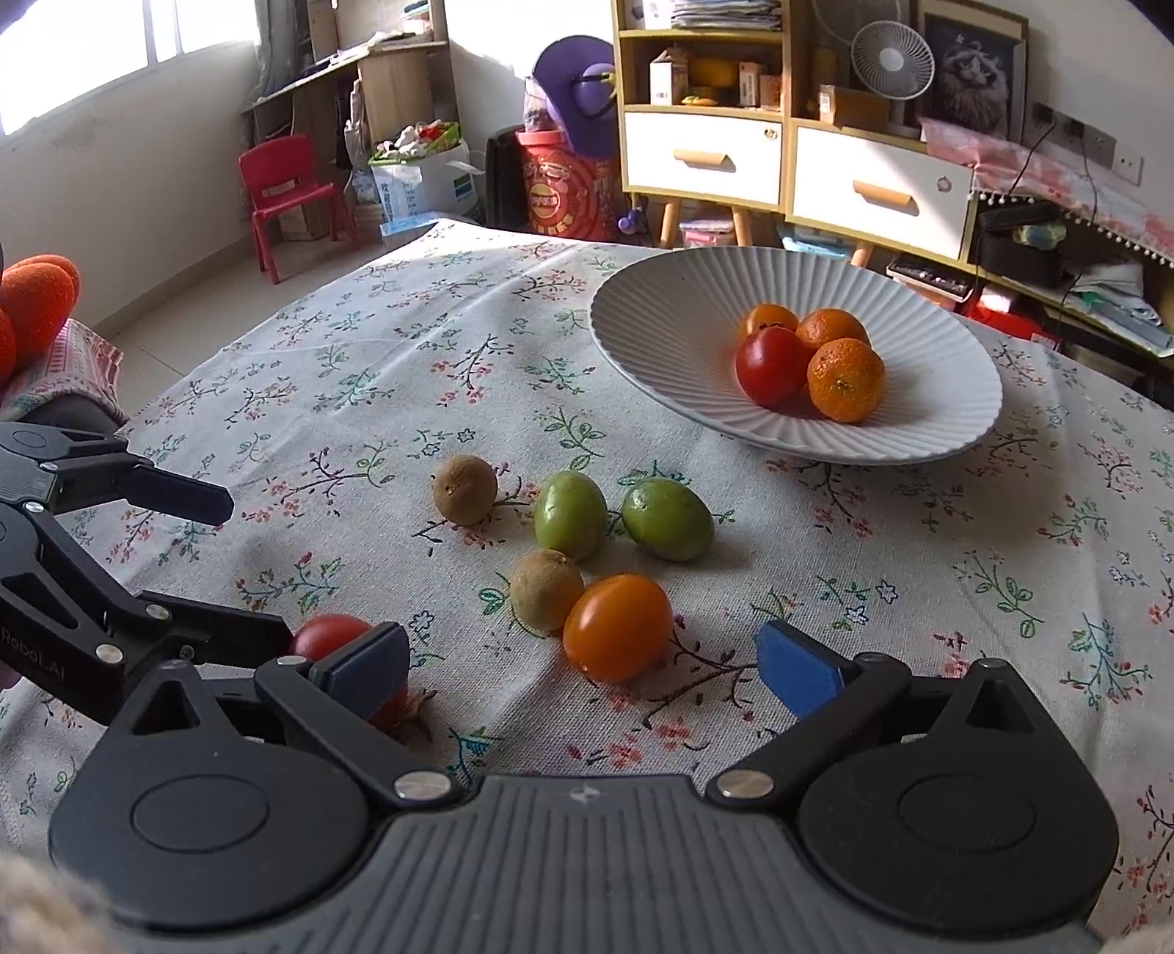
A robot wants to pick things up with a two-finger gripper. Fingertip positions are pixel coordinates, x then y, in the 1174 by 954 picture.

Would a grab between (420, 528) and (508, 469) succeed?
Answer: Yes

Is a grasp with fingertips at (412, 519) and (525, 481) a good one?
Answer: Yes

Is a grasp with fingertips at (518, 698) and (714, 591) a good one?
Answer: Yes

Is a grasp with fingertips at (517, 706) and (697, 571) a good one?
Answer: Yes

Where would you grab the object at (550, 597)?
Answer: [[497, 569], [695, 680]]

